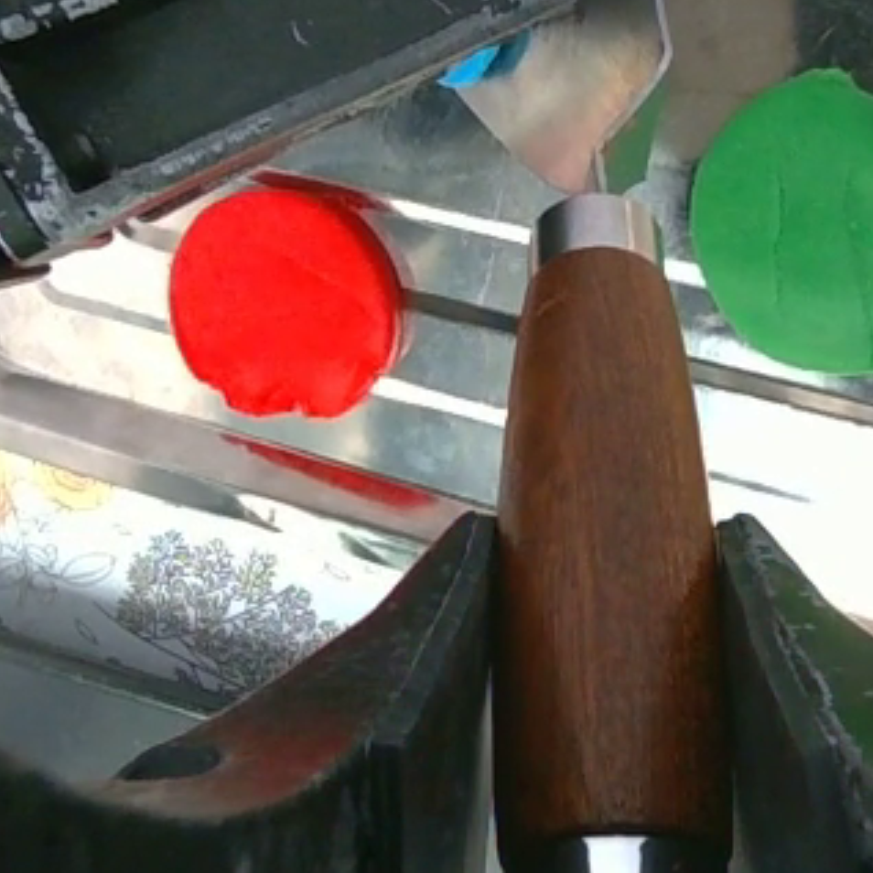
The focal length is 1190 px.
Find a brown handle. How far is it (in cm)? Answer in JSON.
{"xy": [608, 695], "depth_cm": 11.0}
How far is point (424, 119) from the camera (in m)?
0.27
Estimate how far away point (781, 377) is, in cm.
26.2
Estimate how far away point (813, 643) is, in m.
0.10
